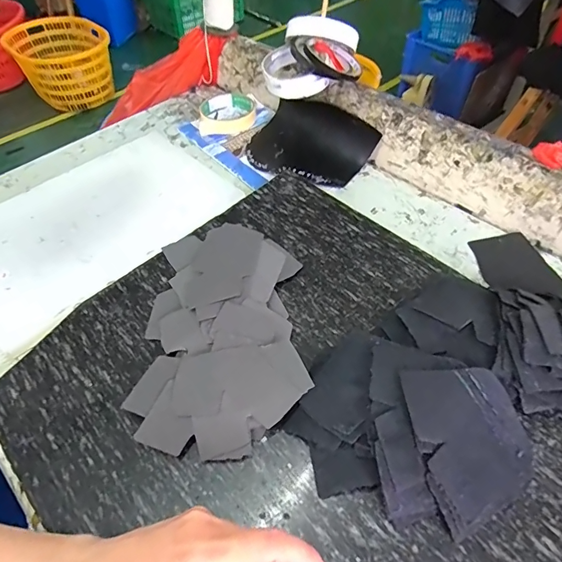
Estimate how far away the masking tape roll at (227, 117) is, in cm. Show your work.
Edge pixels: (199, 114), (256, 114)
True span ≈ 8.8 cm
Span in the image = 256 - 199 = 57 px
Focal length ≈ 410 px
Distance = focal length × true span / span in the image = 410 × 8.8 / 57 = 63.3 cm
